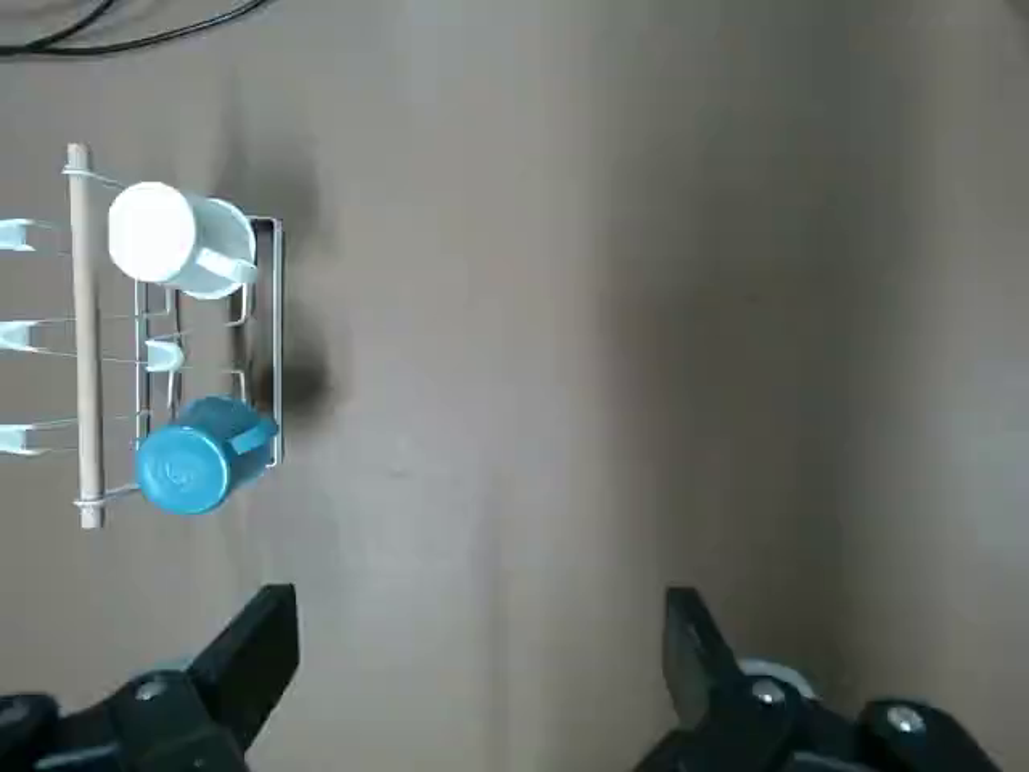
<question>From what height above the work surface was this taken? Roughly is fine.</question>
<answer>578 millimetres</answer>
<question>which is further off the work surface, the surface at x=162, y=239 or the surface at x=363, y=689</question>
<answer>the surface at x=162, y=239</answer>
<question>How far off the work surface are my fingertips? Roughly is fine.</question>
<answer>427 millimetres</answer>
